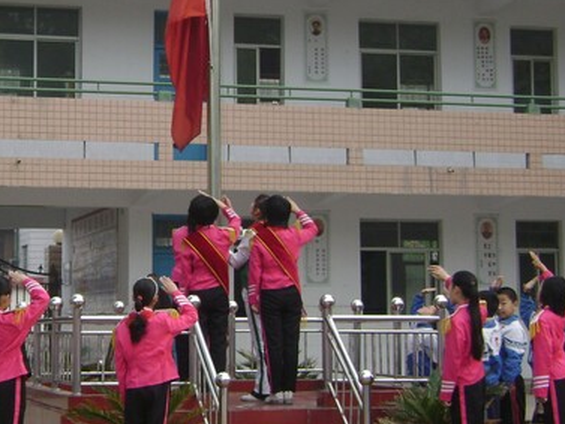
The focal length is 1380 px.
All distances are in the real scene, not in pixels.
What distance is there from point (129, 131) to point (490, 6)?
24.5 ft

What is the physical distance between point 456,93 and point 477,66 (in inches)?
43.2

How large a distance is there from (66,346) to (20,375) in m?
1.58

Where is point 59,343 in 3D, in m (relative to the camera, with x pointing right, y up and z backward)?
(-1.92, -1.14, -11.84)

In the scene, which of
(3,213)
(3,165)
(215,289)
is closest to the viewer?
(215,289)

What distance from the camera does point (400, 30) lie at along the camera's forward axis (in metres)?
25.6

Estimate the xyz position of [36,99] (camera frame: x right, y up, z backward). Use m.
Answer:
(-3.94, 1.80, -21.92)

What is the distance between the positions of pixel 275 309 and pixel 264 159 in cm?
1219

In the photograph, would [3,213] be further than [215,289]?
Yes

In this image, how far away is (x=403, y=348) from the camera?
12.2 meters

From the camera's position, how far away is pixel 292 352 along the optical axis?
38.2 feet

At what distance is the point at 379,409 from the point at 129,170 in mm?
11562

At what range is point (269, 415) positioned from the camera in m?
11.4

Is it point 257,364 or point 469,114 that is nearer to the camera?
point 257,364

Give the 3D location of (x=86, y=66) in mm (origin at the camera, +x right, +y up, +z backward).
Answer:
(-3399, 2517, -23716)

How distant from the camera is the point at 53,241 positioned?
1692 inches

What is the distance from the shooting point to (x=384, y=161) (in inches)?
955

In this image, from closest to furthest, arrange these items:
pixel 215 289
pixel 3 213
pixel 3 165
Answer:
pixel 215 289
pixel 3 165
pixel 3 213

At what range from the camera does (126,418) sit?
33.8ft

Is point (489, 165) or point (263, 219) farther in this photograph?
point (489, 165)

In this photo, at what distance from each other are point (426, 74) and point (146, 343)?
16105 millimetres

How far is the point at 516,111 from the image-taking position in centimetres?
2593

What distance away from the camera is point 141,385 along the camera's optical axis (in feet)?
33.5
